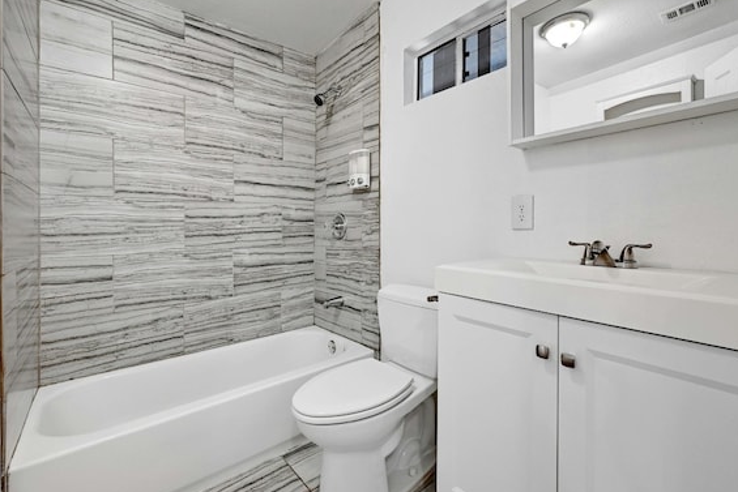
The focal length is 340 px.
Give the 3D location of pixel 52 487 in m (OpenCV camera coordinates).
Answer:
(-1.02, 0.78, 1.16)

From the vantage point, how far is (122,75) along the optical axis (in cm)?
178

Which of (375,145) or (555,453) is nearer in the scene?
(555,453)

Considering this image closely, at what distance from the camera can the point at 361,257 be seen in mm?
2103

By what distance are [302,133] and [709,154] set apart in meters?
2.16

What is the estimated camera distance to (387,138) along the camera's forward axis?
1.89 metres

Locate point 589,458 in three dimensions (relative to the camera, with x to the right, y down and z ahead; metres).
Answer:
(0.51, 0.49, 0.79)

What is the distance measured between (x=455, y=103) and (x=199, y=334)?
1.92m

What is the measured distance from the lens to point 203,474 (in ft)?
4.79

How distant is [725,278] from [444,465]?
0.95 metres

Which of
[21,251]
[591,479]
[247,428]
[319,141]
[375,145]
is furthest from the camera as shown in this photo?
[319,141]

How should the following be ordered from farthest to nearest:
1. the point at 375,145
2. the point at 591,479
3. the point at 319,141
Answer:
the point at 319,141 → the point at 375,145 → the point at 591,479

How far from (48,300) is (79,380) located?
410mm

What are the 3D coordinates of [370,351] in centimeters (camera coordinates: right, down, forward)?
(1, 60, 196)

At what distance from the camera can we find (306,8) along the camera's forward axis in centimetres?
194

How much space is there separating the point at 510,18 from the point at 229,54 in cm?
171

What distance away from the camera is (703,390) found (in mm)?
622

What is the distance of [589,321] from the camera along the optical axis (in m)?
0.77

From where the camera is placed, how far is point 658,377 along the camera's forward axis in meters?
0.67

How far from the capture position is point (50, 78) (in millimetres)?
1613

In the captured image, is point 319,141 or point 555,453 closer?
point 555,453

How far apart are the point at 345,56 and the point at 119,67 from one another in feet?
4.12

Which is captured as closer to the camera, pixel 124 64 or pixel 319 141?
pixel 124 64
